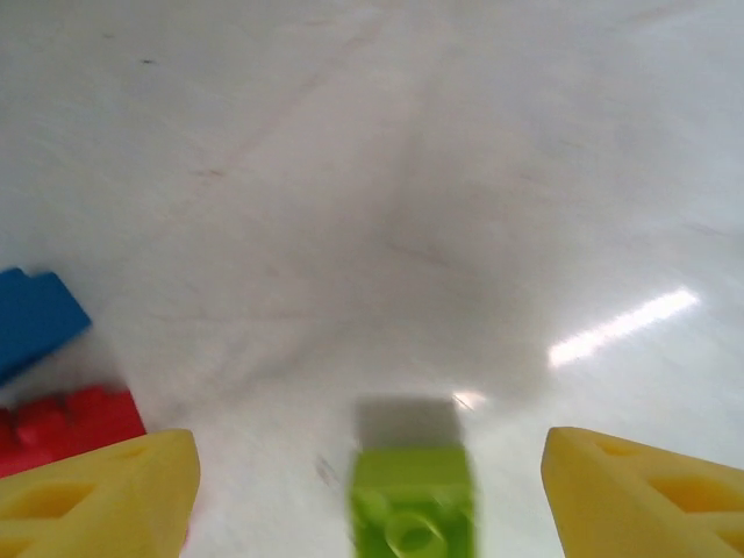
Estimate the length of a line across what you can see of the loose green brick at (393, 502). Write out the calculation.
Actual size ≈ 3.0 cm
Edge pixels: (351, 503), (473, 501)
Size in pixels = √((473 − 351)² + (503 − 501)²) = 122 px
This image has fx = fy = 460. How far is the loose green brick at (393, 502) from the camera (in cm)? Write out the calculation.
Depth = focal length × actual size ÷ size in pixels = 460 × 3.0 ÷ 122 = 11.3 cm
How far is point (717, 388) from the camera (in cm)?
11.9
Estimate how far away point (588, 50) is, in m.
0.106
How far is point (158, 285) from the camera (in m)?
0.127
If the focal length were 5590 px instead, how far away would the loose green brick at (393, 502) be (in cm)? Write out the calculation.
Depth = focal length × actual size ÷ size in pixels = 5590 × 3.0 ÷ 122 = 137.5 cm
